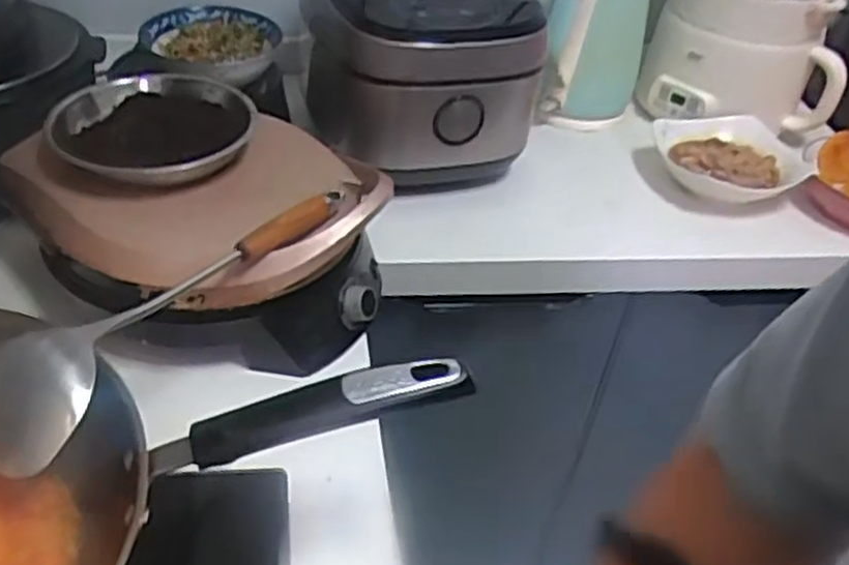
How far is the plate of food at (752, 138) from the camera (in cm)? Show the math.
Endpoints: (668, 171), (814, 165)
True size ≈ 18.8 cm
Apparent size = √((814 − 668)² + (171 − 165)²) = 146 px
Focal length ≈ 810 px
Distance from the camera = focal length × true size / apparent size = 810 × 18.8 / 146 = 104.3 cm
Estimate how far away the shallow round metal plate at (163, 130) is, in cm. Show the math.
Endpoints: (42, 130), (254, 130)
True size ≈ 19.9 cm
Apparent size = 254 − 42 = 212 px
Distance from the camera = focal length × true size / apparent size = 810 × 19.9 / 212 = 76.0 cm
